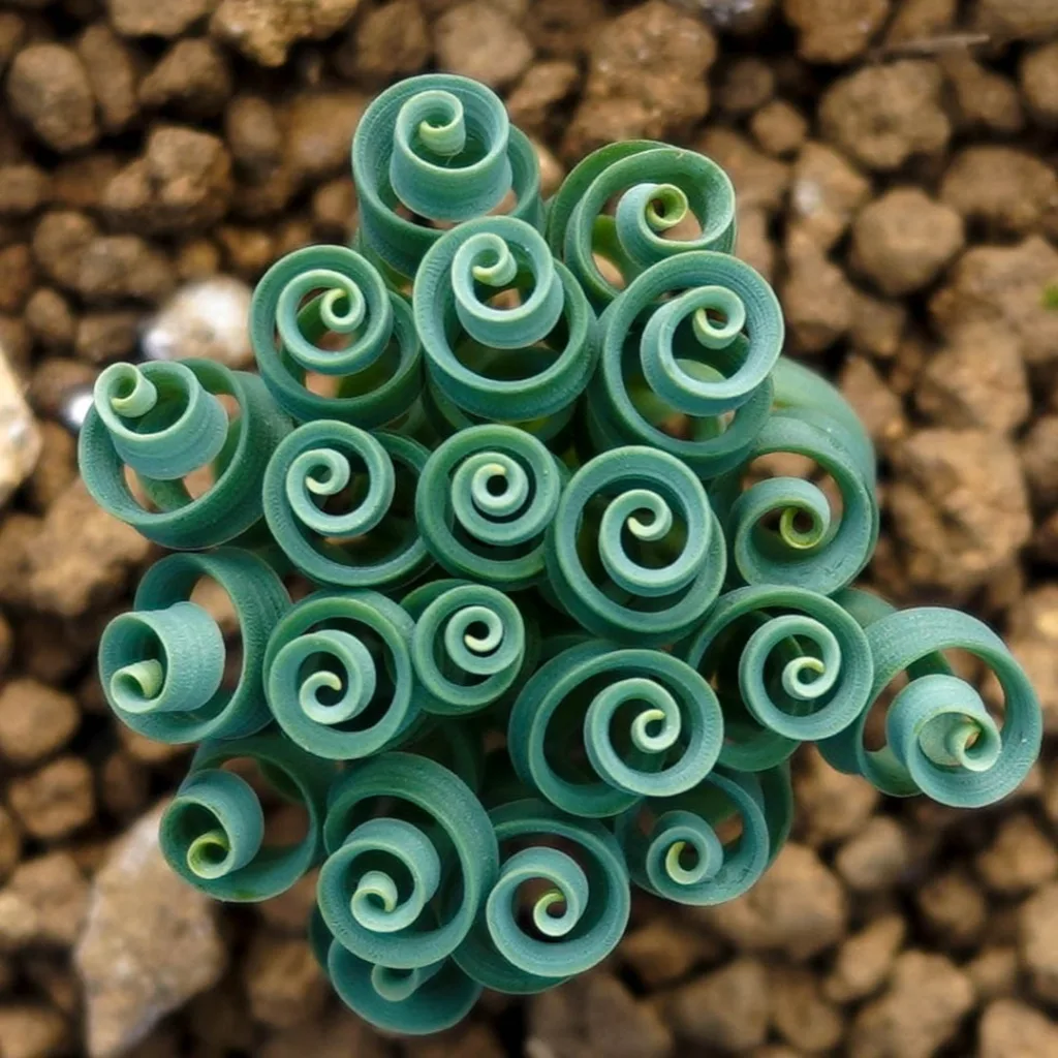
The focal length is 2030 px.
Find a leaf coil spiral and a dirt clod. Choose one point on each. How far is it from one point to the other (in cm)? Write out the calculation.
Leaf coil spiral: at (179, 446), depth: about 16.7 cm
Dirt clod: at (887, 114), depth: about 23.9 cm
Offset in the image plane: about 8.3 cm
Depth offset = 23.9 - 16.7 = 7.2 cm
Distance = sqrt(offset in the image plane^2 + depth offset^2) = sqrt(8.3^2 + 7.2^2) = 11.0 cm
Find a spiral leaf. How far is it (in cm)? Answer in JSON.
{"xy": [940, 713], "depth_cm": 16.5}
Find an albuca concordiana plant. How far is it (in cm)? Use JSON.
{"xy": [518, 570], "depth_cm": 16.9}
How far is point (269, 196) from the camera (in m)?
0.24
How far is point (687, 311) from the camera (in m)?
0.16
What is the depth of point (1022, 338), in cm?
23.7
